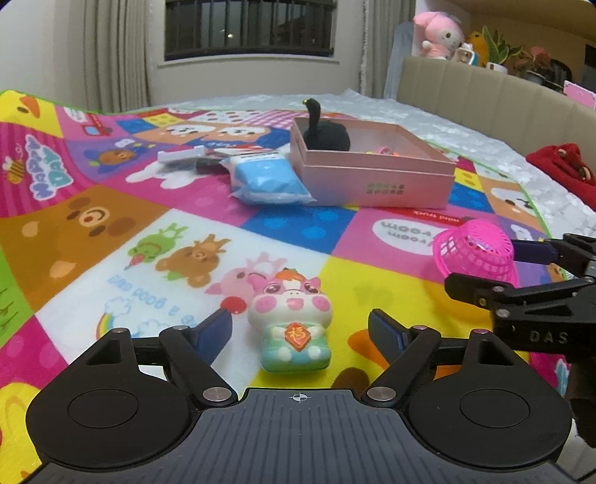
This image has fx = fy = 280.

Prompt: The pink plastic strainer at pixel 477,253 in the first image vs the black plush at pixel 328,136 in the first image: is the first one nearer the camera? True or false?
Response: true

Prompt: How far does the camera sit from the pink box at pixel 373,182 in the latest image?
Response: approx. 30.7 cm

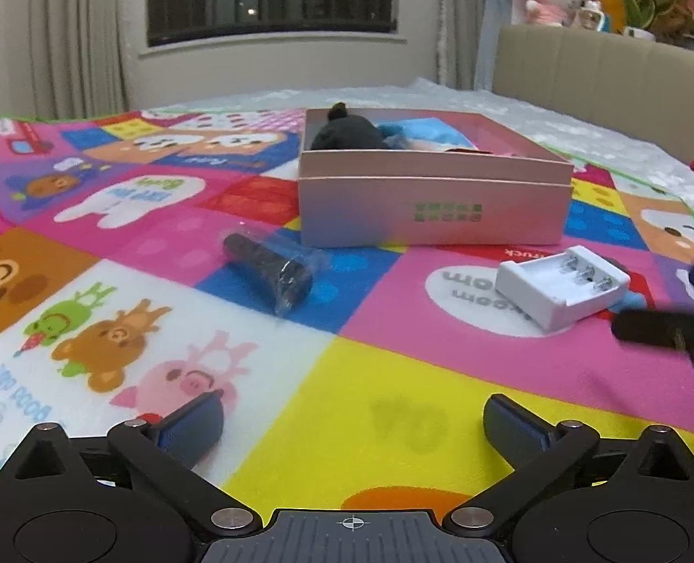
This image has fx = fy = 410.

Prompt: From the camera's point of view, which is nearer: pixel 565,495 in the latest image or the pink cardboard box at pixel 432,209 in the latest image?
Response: pixel 565,495 in the latest image

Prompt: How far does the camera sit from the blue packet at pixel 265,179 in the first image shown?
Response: approx. 28.2 cm

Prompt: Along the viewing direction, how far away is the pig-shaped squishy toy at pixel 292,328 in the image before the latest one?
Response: approx. 14.1 cm

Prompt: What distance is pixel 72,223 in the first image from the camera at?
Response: approx. 26.5 cm

